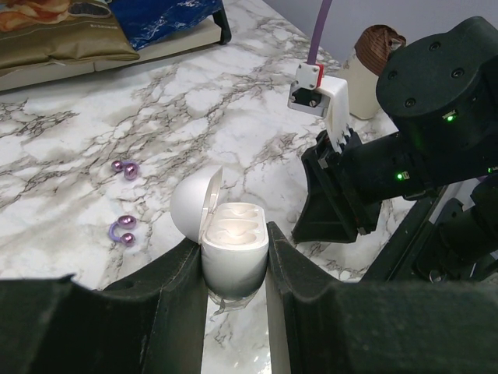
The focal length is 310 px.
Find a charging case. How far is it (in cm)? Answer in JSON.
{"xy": [230, 231], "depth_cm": 11.2}
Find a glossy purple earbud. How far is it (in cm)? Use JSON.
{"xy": [130, 167], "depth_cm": 33.4}
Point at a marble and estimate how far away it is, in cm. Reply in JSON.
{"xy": [180, 114], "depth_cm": 42.7}
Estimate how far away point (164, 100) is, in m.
0.434
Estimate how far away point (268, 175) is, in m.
0.414
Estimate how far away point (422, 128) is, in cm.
18.7
